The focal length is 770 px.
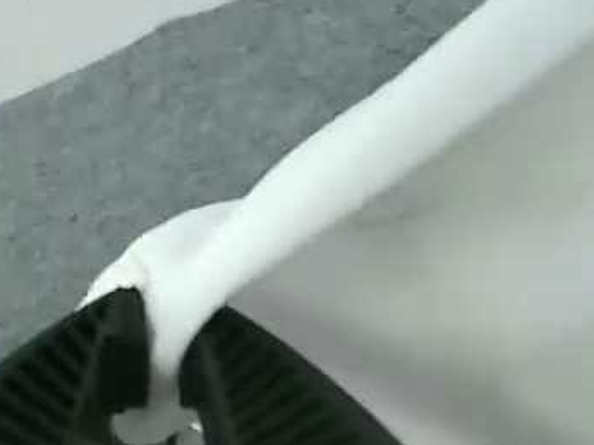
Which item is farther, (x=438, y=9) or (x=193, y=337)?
(x=438, y=9)

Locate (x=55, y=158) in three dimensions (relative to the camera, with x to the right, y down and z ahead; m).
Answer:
(-0.132, -0.035, 0.412)

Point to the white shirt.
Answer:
(543,184)

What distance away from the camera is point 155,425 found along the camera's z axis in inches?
5.08

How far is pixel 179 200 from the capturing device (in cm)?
35.6

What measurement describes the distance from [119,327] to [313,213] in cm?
3.7

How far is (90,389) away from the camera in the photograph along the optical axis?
104 millimetres

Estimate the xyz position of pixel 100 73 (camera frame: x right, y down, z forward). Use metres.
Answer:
(-0.116, -0.089, 0.447)

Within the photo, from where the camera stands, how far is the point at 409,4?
38.1cm

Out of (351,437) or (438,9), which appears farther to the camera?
(438,9)

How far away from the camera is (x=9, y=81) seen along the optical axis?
0.459 metres

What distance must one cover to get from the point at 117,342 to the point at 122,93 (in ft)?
1.091

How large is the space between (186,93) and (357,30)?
0.094 meters

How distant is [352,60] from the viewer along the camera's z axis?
1.218 feet

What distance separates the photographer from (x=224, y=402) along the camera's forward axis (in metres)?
0.104

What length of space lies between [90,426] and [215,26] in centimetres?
35.8

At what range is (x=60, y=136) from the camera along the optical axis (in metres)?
0.422
